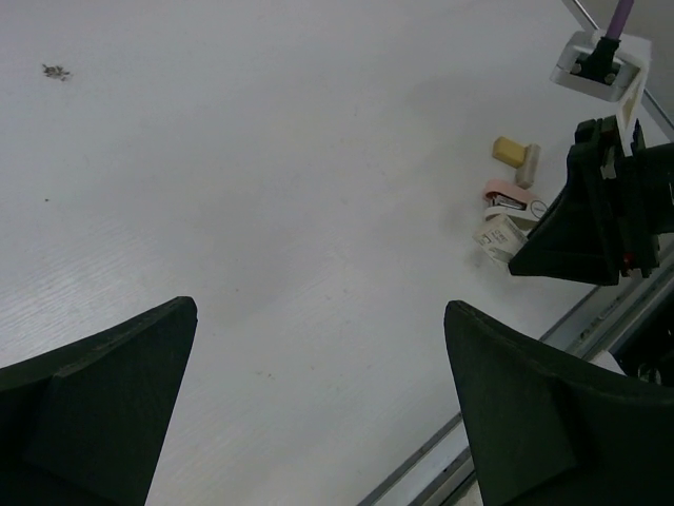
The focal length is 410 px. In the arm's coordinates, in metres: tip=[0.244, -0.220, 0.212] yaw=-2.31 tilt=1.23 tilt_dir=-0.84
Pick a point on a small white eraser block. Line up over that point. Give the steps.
Small white eraser block: pixel (499, 236)
Going straight down, the gripper lands at: (255, 358)
Gap right in the image: about 0.215 m
Gap up in the image: about 0.115 m
Image right, in the arm's axes = (cos(yaw), sin(yaw)) = (cos(-2.31), sin(-2.31)) = (-0.674, -0.739)
Image up, in the arm's axes = (-sin(yaw), cos(yaw)) = (0.739, -0.674)
Move = gap right * image right + gap up * image up = 0.215 * (-0.674, -0.739) + 0.115 * (0.739, -0.674) = (-0.060, -0.236) m
New position = tip + move = (0.244, -0.220) + (-0.060, -0.236) = (0.184, -0.456) m
Length of the move = sqrt((-0.060)^2 + (-0.236)^2) = 0.244 m
Lined up to begin with (within 0.02 m)? 0.244 >= 0.02, so no
